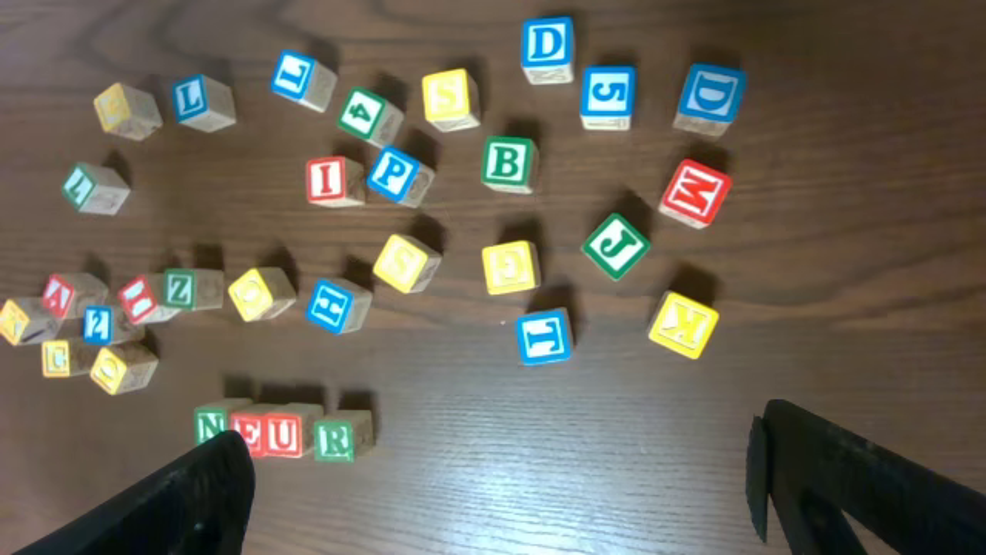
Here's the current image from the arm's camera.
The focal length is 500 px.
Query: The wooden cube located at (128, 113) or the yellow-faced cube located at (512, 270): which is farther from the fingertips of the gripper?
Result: The wooden cube
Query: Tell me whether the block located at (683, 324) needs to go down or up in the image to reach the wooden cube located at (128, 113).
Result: Up
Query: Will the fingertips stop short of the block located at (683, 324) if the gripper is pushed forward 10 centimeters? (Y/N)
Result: Y
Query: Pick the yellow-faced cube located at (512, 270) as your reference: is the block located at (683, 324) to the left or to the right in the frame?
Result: Right
